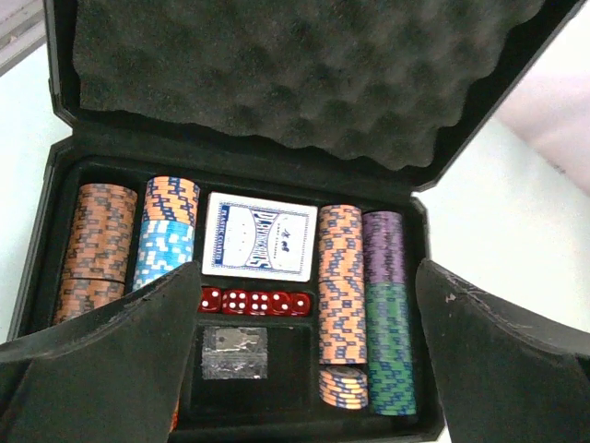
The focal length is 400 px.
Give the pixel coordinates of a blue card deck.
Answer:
(260, 235)

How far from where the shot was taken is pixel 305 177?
34.2 cm

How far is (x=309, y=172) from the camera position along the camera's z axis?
34.1 centimetres

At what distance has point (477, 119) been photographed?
32.7 cm

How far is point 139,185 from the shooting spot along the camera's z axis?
310mm

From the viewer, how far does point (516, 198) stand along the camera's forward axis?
514 millimetres

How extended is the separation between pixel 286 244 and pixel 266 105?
115 mm

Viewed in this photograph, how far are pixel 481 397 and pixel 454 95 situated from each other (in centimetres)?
28.5

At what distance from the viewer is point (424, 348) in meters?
0.35

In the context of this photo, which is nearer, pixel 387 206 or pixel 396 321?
pixel 396 321

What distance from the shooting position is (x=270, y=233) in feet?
1.11

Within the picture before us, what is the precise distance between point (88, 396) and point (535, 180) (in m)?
0.60

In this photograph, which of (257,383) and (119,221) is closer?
(119,221)

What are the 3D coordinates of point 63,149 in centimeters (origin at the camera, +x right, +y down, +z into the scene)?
(-16.1, -5.0, 28.1)

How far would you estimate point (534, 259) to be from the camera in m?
0.49

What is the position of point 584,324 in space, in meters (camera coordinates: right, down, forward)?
(0.373, 0.133, 0.493)

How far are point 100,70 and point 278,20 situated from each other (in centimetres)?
12.2

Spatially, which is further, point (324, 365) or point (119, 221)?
point (324, 365)
